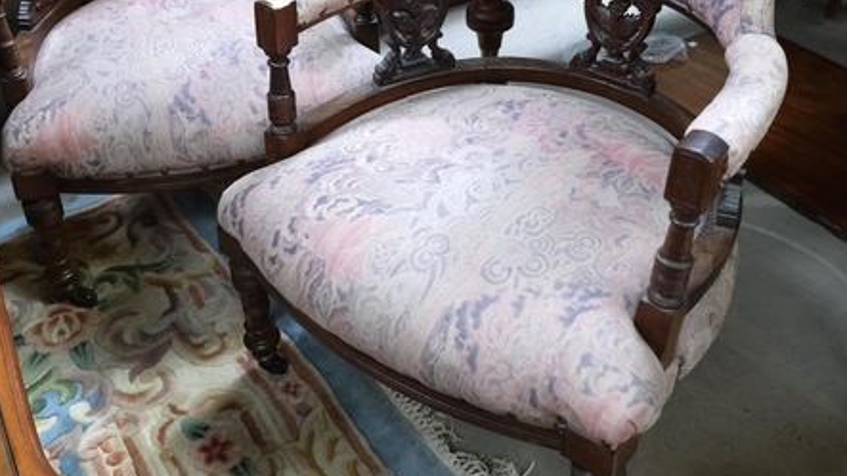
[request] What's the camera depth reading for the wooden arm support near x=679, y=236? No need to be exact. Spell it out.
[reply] one hundred fifty-two centimetres
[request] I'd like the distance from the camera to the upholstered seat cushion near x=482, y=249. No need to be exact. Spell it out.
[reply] one hundred sixty-six centimetres
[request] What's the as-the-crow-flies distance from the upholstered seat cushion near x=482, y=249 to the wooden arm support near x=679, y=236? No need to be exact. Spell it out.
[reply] twenty-four centimetres
